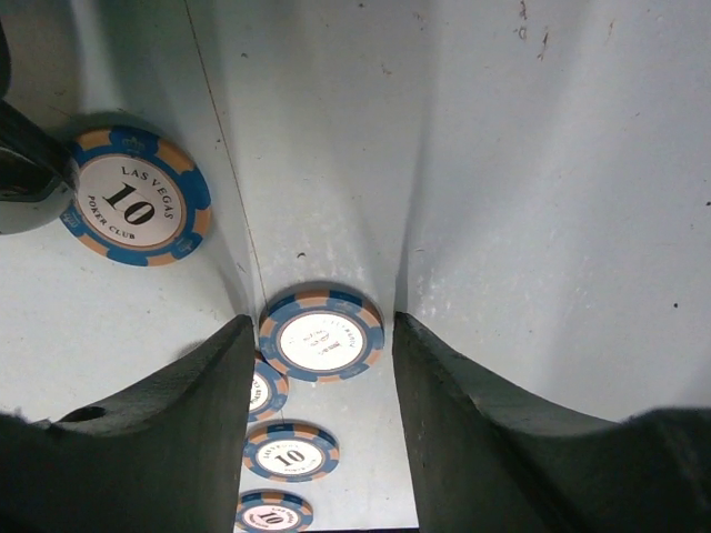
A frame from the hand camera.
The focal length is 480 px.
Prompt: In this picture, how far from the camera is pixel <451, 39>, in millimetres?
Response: 100 mm

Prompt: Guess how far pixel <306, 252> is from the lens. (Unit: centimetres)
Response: 13.2 cm

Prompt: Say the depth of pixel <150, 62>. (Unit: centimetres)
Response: 9.9 cm

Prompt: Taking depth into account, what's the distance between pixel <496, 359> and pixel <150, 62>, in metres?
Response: 0.134 m

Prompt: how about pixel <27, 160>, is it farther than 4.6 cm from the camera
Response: yes

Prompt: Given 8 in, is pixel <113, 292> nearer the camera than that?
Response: yes

